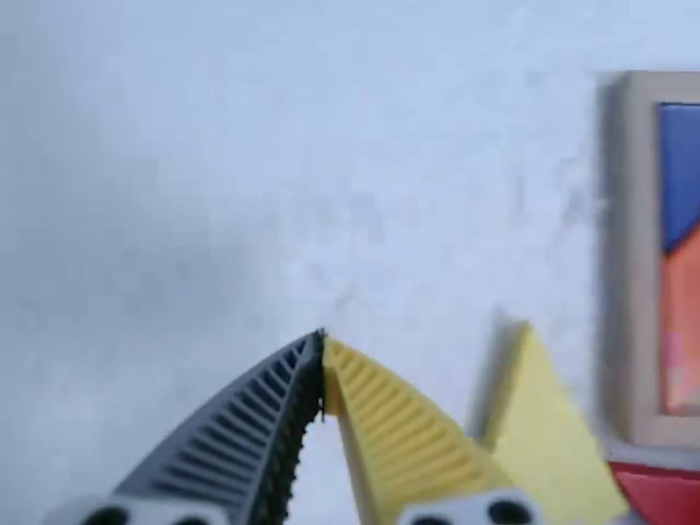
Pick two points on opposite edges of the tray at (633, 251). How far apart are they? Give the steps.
Actual size ≈ 12.1 cm
Edges: (652, 71), (652, 443)
Size in the image = 443 − 71 = 372 px
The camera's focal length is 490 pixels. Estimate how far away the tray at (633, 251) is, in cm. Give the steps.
Distance = focal length × actual size ÷ size in the image = 490 × 12.1 ÷ 372 = 15.9 cm
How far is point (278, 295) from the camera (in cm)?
16.1
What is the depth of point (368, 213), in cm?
16.2
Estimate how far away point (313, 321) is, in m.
0.161
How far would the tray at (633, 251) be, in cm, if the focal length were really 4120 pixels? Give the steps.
Distance = focal length × actual size ÷ size in the image = 4120 × 12.1 ÷ 372 = 134.0 cm
